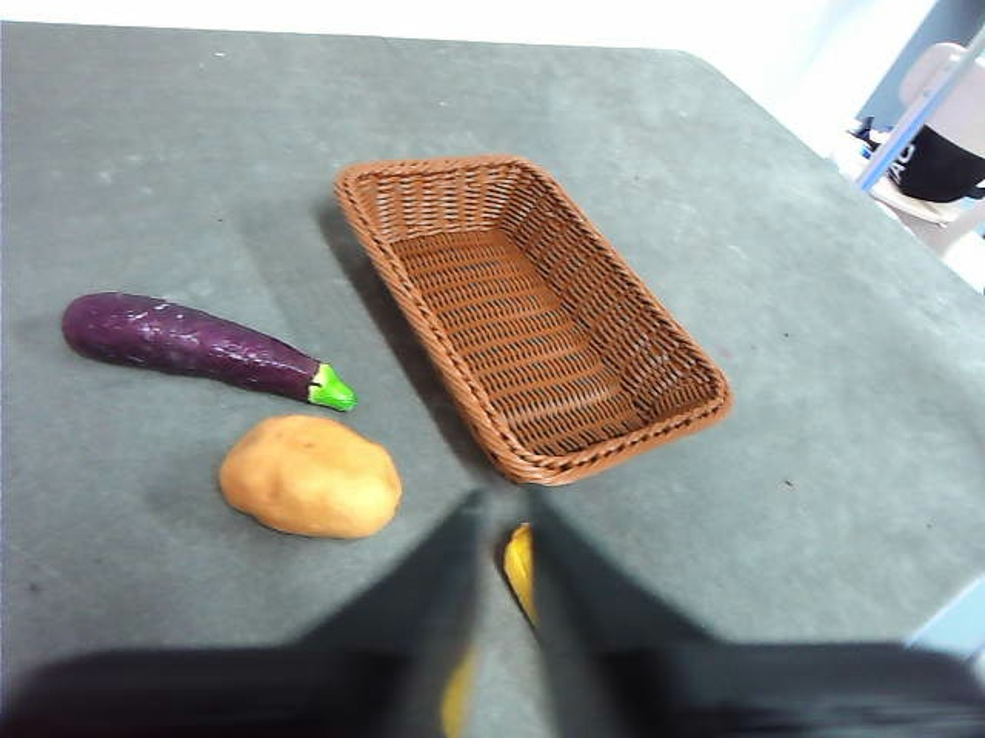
To be level with the basket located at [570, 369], the gripper must still advance 39.2 cm.
For the fingertips to be even with the eggplant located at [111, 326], the arm must advance 26.8 cm.
The left-right offset of the eggplant with respect to the end effector is 22.3 cm left.
Horizontally, the basket is offset from the gripper to the right.
